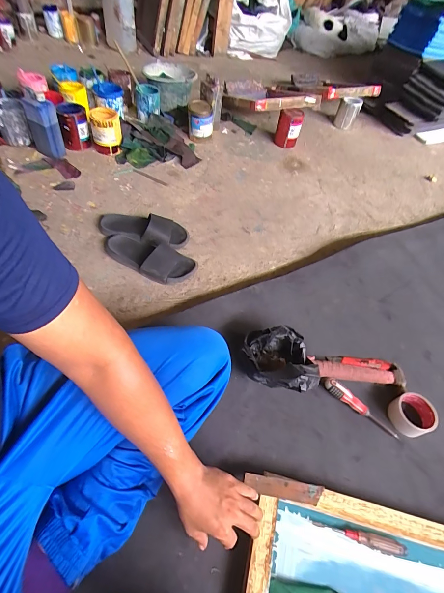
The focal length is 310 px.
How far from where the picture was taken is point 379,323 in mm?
854

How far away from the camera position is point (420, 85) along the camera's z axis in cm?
138.8

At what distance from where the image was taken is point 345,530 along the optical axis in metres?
0.56

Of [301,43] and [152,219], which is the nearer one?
[152,219]

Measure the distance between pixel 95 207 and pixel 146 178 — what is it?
0.22 meters

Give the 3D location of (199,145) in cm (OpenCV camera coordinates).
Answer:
(-9.1, -61.0, 124.1)

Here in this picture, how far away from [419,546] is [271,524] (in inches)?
11.13

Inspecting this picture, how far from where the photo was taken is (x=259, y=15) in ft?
4.26

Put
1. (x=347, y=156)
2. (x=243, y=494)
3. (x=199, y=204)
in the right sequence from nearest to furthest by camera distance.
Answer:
(x=243, y=494)
(x=199, y=204)
(x=347, y=156)

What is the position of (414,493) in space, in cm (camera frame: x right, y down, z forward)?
(38.2, 39.1, 60.7)

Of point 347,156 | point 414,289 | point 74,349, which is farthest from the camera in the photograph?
point 347,156

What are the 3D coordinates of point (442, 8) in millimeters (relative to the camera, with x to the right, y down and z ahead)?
(745, -972, 1035)

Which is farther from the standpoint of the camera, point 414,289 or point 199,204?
point 199,204

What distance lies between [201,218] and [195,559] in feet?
2.88

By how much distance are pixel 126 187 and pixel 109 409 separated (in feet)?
2.78

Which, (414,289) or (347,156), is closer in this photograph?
(414,289)

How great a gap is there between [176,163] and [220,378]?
0.90 metres

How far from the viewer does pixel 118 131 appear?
1.08 metres

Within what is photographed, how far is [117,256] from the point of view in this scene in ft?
2.84

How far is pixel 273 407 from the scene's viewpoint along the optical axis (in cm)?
68.7

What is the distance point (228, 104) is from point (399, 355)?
119.1cm

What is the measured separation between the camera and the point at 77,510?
47.2 cm

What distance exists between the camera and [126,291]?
832 mm
